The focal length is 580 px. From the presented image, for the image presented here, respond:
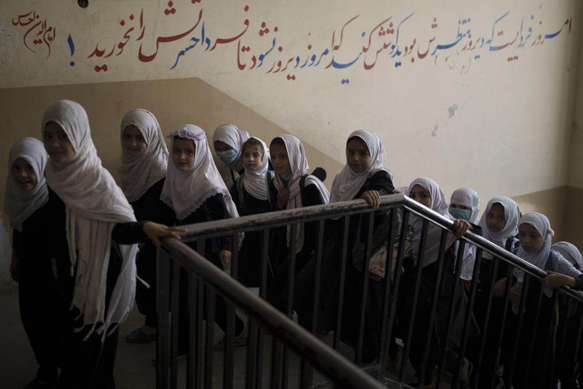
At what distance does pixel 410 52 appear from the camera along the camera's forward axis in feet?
18.2

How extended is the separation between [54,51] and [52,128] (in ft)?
7.02

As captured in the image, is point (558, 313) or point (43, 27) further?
point (43, 27)

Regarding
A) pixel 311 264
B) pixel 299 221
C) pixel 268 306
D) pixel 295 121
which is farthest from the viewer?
pixel 295 121

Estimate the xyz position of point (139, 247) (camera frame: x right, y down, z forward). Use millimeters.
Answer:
(-770, 269, 2936)

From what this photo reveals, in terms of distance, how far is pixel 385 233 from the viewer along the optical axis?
248 cm

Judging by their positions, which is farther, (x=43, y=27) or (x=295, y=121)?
(x=295, y=121)

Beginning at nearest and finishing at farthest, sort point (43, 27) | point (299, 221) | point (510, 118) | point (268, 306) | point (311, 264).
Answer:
point (268, 306)
point (299, 221)
point (311, 264)
point (43, 27)
point (510, 118)

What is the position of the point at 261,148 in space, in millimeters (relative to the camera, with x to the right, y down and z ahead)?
(-197, -302, 3799)

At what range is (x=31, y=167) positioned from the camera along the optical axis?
258 centimetres

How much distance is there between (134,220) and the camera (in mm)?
2035

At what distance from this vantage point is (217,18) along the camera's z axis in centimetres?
437

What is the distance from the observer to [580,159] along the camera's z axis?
23.6ft

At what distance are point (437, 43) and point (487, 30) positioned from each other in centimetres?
78

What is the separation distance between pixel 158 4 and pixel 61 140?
2435mm

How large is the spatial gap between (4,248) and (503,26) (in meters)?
5.30

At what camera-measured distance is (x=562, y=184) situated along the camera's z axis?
734 cm

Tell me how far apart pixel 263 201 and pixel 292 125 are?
4.86 feet

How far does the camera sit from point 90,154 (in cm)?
202

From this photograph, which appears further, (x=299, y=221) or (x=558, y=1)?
(x=558, y=1)

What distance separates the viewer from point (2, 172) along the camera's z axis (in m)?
3.79

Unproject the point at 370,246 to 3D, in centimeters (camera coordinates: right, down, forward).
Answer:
(31, 20, 227)

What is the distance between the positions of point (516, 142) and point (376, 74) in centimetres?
240
